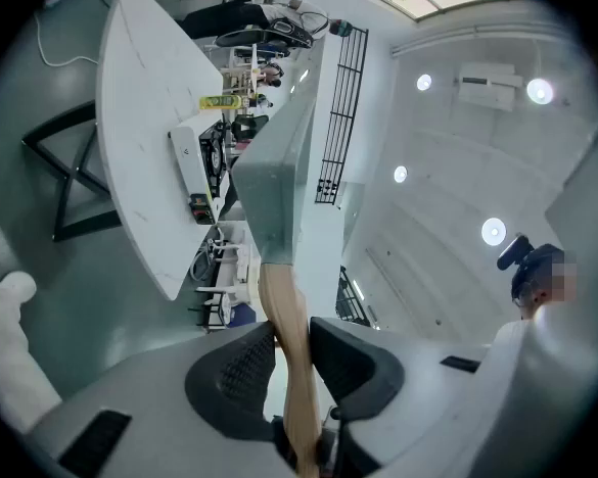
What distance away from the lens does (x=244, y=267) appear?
7.414 feet

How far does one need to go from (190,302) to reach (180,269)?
1741 millimetres

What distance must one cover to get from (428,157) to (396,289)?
4609 mm

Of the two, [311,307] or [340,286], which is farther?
[340,286]

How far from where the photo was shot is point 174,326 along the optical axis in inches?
46.62

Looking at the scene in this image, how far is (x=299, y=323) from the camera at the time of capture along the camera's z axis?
9.6cm

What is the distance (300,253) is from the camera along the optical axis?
3421mm

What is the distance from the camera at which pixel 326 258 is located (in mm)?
3460

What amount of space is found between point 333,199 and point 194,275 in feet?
16.636

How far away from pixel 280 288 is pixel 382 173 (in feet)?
21.052

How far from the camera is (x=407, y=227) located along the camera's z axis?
4689 mm

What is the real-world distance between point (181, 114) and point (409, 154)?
241.10 inches

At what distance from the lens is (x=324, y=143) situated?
4223 millimetres

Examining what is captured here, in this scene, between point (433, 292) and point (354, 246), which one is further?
point (354, 246)

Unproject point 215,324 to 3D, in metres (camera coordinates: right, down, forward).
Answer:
(-1.217, 1.250, 1.911)

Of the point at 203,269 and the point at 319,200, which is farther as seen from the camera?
the point at 319,200

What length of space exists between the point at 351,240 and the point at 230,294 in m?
5.486

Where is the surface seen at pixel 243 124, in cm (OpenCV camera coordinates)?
(-103.2, -217.9, 241.9)

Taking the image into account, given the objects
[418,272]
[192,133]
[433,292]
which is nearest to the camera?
[192,133]

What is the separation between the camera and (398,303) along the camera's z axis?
494.1cm

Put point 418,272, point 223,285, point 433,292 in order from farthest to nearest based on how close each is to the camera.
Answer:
point 418,272, point 433,292, point 223,285

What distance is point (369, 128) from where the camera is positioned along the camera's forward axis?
415.3 centimetres

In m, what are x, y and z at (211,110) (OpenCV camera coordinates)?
(-0.299, -0.442, 0.393)
